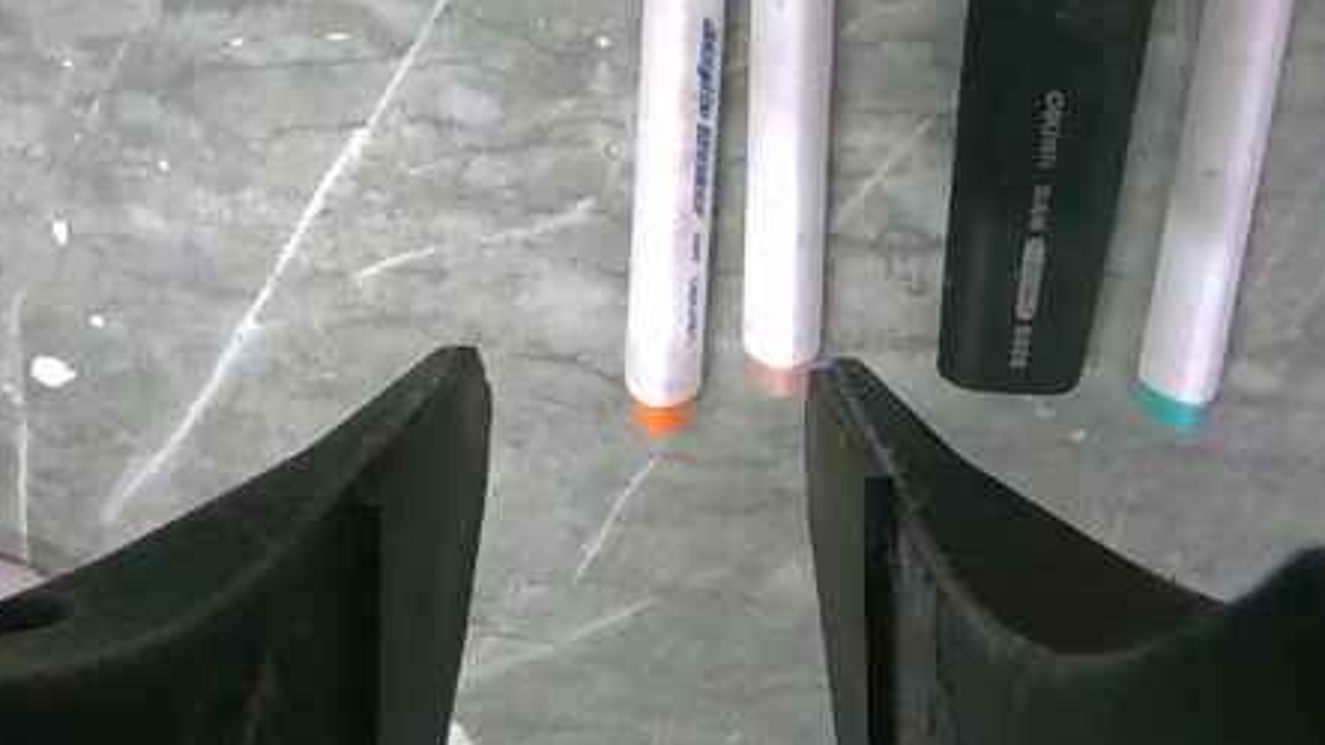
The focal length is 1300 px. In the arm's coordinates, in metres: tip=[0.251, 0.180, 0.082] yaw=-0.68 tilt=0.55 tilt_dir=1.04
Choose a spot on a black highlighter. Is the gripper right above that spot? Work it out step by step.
Black highlighter: pixel (1048, 160)
Spot straight below the gripper: (701, 211)
Offset right in the picture ≈ 0.054 m
Offset up in the picture ≈ 0.011 m
Picture right, in the arm's axes = (cos(yaw), sin(yaw)) = (cos(-0.68), sin(-0.68)) = (0.778, -0.629)
Picture up, in the arm's axes = (-sin(yaw), cos(yaw)) = (0.629, 0.778)
Move = offset right × picture right + offset up × picture up = 0.054 × (0.778, -0.629) + 0.011 × (0.629, 0.778) = (0.049, -0.025) m
New position = tip + move = (0.251, 0.180) + (0.049, -0.025) = (0.300, 0.155) m
Distance to move = √(0.049² + (-0.025)²) = 0.055 m
Lined up (within 0.02 m)? 0.055 ≥ 0.02, so no
